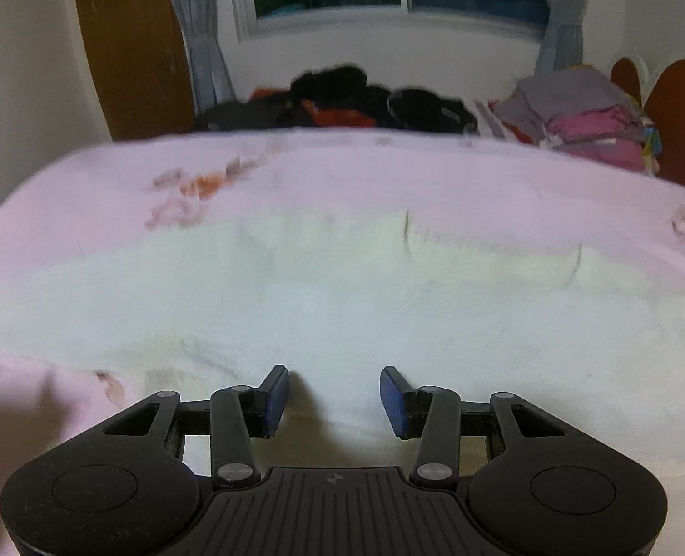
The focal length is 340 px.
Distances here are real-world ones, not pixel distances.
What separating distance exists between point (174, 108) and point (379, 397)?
2199mm

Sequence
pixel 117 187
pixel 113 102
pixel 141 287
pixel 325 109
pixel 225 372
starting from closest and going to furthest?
pixel 225 372
pixel 141 287
pixel 117 187
pixel 325 109
pixel 113 102

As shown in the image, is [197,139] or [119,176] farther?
[197,139]

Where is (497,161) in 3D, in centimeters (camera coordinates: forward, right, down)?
(32.1, 16.5, -12.5)

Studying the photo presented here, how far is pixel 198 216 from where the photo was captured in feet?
0.888

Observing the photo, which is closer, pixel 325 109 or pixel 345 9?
pixel 325 109

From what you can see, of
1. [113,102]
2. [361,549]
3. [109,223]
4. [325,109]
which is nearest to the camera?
[361,549]

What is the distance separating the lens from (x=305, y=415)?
14.5 cm

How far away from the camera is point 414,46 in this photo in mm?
1393

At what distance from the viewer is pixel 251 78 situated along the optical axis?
1.601 meters

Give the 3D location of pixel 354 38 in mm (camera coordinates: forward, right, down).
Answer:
(1413, 67, -1224)

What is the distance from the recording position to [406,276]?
0.673 ft

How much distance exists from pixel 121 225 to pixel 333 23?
5.491ft

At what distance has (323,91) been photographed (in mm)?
1168

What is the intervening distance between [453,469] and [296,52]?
1909mm

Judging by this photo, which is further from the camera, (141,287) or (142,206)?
(142,206)

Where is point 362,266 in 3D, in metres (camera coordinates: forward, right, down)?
(0.214, 0.013, -0.007)

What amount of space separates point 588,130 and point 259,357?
129.4 cm

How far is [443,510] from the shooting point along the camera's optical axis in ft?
0.147

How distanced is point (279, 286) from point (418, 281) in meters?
0.085

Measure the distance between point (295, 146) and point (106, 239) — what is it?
22.5cm

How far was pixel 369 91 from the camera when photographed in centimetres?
111.1

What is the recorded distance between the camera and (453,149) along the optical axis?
1.140 ft
